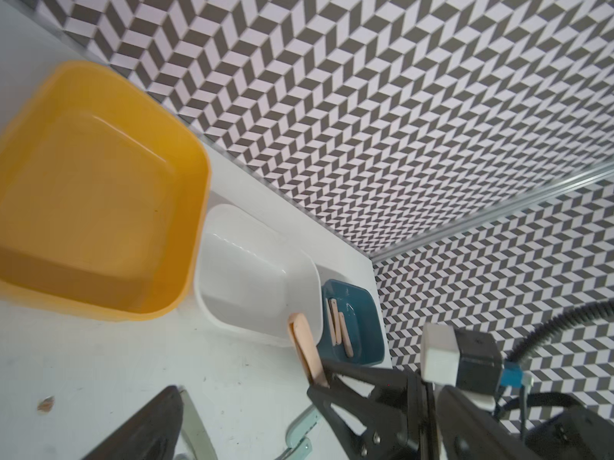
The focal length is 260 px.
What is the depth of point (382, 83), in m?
0.44
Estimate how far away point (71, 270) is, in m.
0.26
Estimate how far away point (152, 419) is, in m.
0.07
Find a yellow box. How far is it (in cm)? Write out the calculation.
Position in the image: (75, 213)
Endpoints: (23, 304), (171, 114)
Apparent size = sqrt((171 - 23)^2 + (304 - 114)^2) = 241 px
Physical size: about 24.4 cm
Distance from the camera = focal length * physical size / apparent size = 260 * 24.4 / 241 = 26.3 cm
